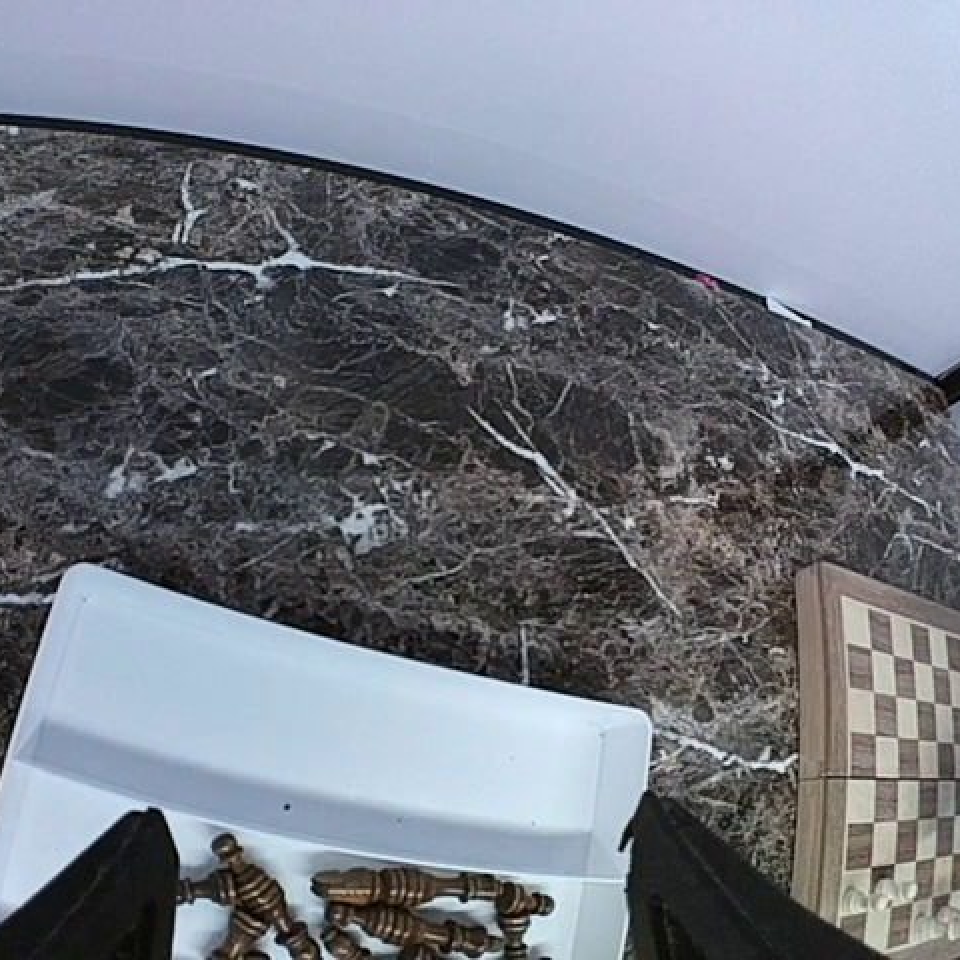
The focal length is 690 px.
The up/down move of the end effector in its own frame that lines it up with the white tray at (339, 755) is 13.3 cm down.
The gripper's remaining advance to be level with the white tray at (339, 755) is 14.5 cm.
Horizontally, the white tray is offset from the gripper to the left.
